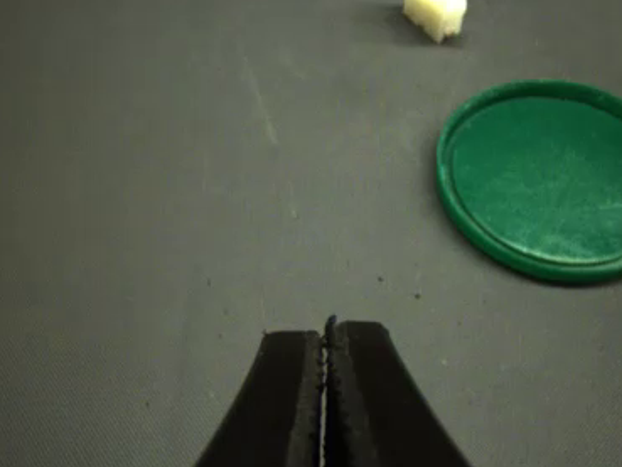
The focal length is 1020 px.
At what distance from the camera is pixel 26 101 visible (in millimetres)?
359

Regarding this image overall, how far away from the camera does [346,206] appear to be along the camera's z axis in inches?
12.70

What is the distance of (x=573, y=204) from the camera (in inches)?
12.66

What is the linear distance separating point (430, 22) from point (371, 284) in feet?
0.37

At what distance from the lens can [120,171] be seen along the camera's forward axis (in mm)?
336

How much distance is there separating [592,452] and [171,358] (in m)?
0.12

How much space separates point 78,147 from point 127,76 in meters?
0.04

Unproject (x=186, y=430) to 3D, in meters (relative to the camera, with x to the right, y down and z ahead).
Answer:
(-0.034, 0.054, 0.278)

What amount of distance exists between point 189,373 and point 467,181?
4.26 inches

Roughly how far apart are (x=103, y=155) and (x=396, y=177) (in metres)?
0.10

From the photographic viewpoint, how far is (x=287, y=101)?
1.151 feet

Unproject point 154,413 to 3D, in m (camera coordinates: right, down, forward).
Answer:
(-0.043, 0.050, 0.281)

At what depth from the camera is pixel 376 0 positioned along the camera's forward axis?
15.11 inches

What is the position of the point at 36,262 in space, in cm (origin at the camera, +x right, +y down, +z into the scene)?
(-8.4, 0.9, 31.5)

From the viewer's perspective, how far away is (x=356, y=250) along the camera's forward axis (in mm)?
312

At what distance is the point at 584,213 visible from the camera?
1.049 ft

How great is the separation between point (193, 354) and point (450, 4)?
156 mm

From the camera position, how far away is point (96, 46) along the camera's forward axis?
0.37m
